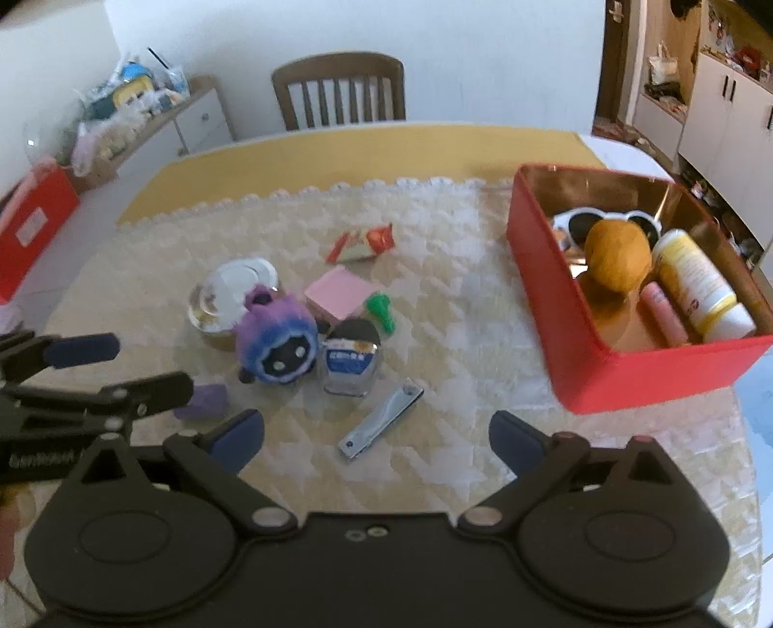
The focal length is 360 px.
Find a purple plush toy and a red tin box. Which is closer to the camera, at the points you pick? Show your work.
Purple plush toy: at (278, 338), depth ≈ 19.4 cm
Red tin box: at (594, 378), depth ≈ 15.7 cm
Compare the depths: 15.7 < 19.4
Closer: red tin box
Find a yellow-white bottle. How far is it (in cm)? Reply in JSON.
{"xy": [680, 249], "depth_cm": 19.5}
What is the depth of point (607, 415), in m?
0.184
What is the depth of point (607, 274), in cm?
21.0
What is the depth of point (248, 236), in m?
0.325
